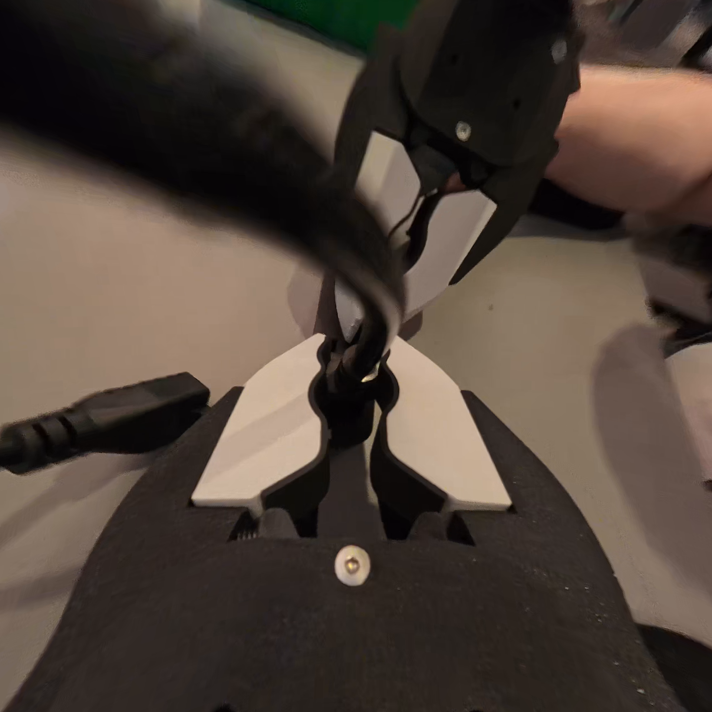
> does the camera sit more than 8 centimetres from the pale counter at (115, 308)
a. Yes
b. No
a
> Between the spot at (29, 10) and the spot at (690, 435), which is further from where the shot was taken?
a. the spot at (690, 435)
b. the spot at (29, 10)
a
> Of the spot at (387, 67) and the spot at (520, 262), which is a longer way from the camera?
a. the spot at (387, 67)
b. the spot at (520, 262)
b
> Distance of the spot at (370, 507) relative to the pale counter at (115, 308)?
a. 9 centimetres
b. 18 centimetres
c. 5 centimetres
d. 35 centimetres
b
